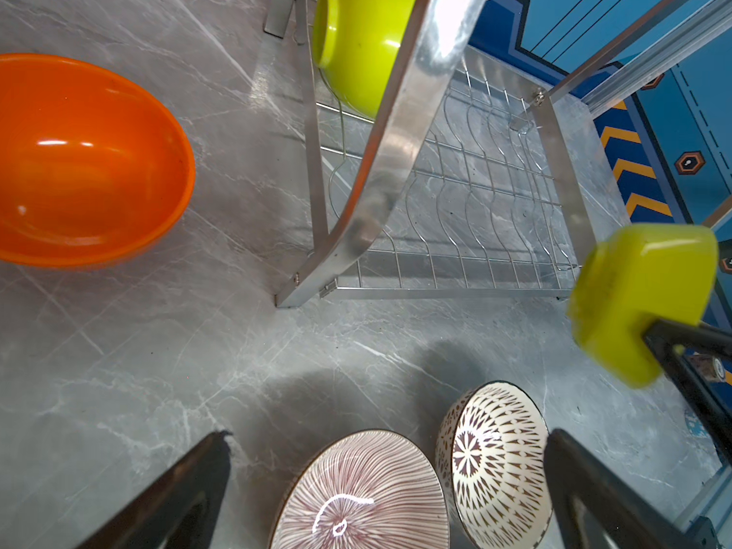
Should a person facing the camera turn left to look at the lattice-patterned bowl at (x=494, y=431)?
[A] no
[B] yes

[B] yes

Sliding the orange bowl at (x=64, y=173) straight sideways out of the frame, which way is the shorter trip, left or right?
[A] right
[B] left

[B] left

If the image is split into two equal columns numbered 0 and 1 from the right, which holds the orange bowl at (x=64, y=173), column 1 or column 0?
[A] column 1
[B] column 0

[A] column 1

